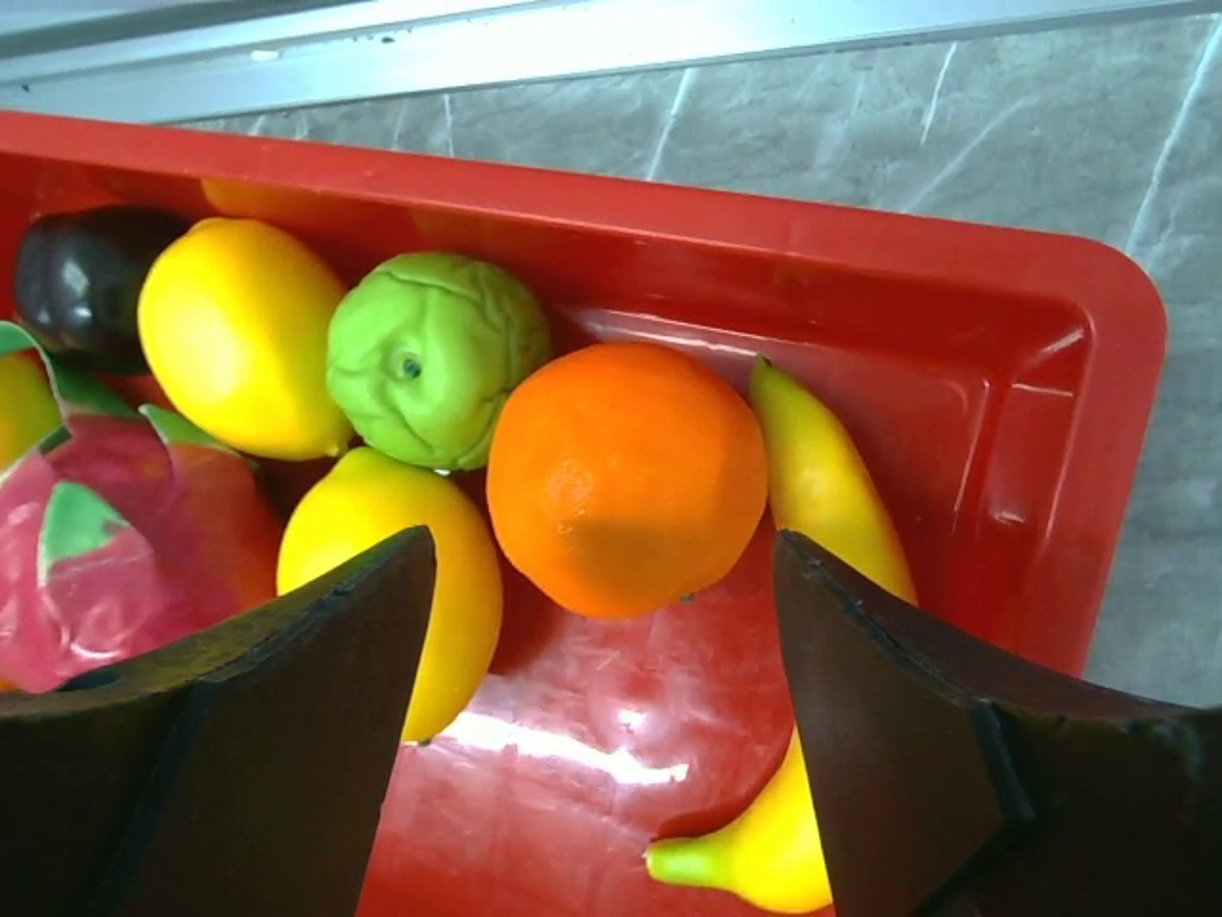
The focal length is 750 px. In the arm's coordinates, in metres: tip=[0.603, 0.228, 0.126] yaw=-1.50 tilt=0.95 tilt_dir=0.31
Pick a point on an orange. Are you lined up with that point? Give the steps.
Orange: at (625, 463)
Spot straight below the gripper: (644, 538)
Error right in the picture ≈ -0.005 m
Error up in the picture ≈ 0.017 m
Picture right, in the arm's axes = (cos(yaw), sin(yaw)) = (cos(-1.50), sin(-1.50)) = (0.071, -0.997)
Picture up, in the arm's axes = (-sin(yaw), cos(yaw)) = (0.997, 0.071)
Move = error right * picture right + error up * picture up = -0.005 * (0.071, -0.997) + 0.017 * (0.997, 0.071) = (0.017, 0.006) m
New position = tip + move = (0.603, 0.228) + (0.017, 0.006) = (0.620, 0.234) m
Distance to move = sqrt(0.017^2 + 0.006^2) = 0.018 m
Lined up (within 0.02 m)? 0.018 < 0.02, so yes
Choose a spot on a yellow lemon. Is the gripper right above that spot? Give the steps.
Yellow lemon: at (239, 300)
Spot straight below the gripper: (644, 538)
Error right in the picture ≈ -0.132 m
Error up in the picture ≈ 0.069 m
Picture right, in the arm's axes = (cos(yaw), sin(yaw)) = (cos(-1.50), sin(-1.50)) = (0.071, -0.997)
Picture up, in the arm's axes = (-sin(yaw), cos(yaw)) = (0.997, 0.071)
Move = error right * picture right + error up * picture up = -0.132 * (0.071, -0.997) + 0.069 * (0.997, 0.071) = (0.059, 0.137) m
New position = tip + move = (0.603, 0.228) + (0.059, 0.137) = (0.662, 0.365) m
Distance to move = sqrt(0.059^2 + 0.137^2) = 0.149 m
Lined up (within 0.02 m)? 0.149 >= 0.02, so no
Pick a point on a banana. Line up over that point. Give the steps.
Banana: at (766, 858)
Spot straight below the gripper: (644, 538)
Error right in the picture ≈ 0.021 m
Error up in the picture ≈ -0.093 m
Picture right, in the arm's axes = (cos(yaw), sin(yaw)) = (cos(-1.50), sin(-1.50)) = (0.071, -0.997)
Picture up, in the arm's axes = (-sin(yaw), cos(yaw)) = (0.997, 0.071)
Move = error right * picture right + error up * picture up = 0.021 * (0.071, -0.997) + (-0.093) * (0.997, 0.071) = (-0.091, -0.028) m
New position = tip + move = (0.603, 0.228) + (-0.091, -0.028) = (0.512, 0.200) m
Distance to move = sqrt((-0.091)^2 + (-0.028)^2) = 0.095 m
Already lined up (within 0.02 m)? 0.095 >= 0.02, so no
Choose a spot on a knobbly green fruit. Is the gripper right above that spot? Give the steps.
Knobbly green fruit: at (440, 333)
Spot straight below the gripper: (644, 538)
Error right in the picture ≈ -0.059 m
Error up in the picture ≈ 0.053 m
Picture right, in the arm's axes = (cos(yaw), sin(yaw)) = (cos(-1.50), sin(-1.50)) = (0.071, -0.997)
Picture up, in the arm's axes = (-sin(yaw), cos(yaw)) = (0.997, 0.071)
Move = error right * picture right + error up * picture up = -0.059 * (0.071, -0.997) + 0.053 * (0.997, 0.071) = (0.049, 0.063) m
New position = tip + move = (0.603, 0.228) + (0.049, 0.063) = (0.652, 0.291) m
Distance to move = sqrt(0.049^2 + 0.063^2) = 0.080 m
Lined up (within 0.02 m)? 0.080 >= 0.02, so no
